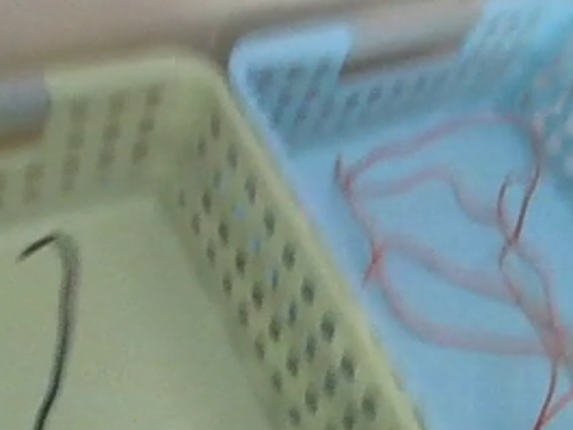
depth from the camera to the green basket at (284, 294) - 31.4 centimetres.
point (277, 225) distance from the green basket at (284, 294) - 2.6 centimetres.
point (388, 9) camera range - 37.6 centimetres.
